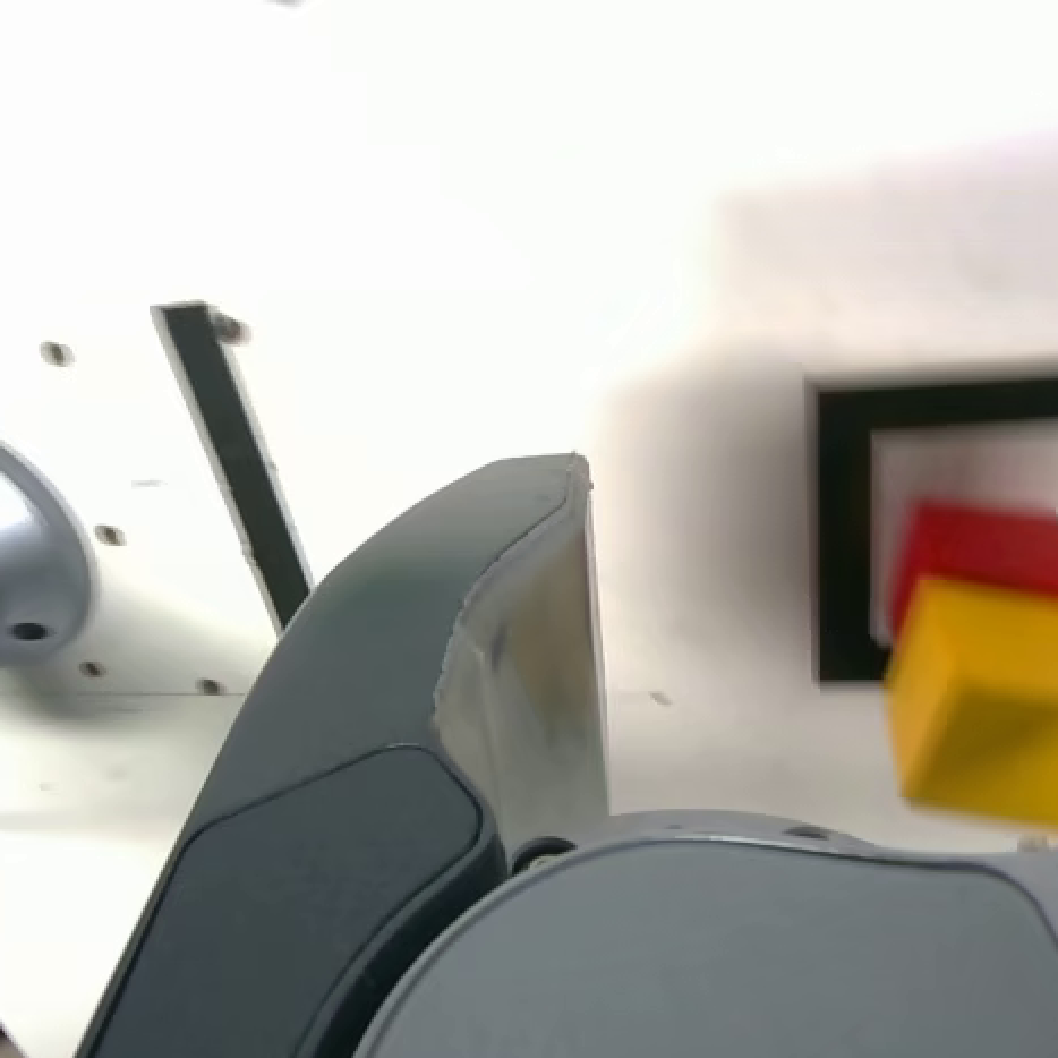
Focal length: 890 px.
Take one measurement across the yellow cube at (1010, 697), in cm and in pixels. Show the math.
True size ≈ 5.5 cm
Endpoints: (990, 816), (1029, 593)
Apparent size = √((1029 − 990)² + (816 − 593)²) = 226 px
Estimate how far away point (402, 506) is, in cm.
28.7
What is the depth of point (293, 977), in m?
0.060
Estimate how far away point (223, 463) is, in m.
0.290
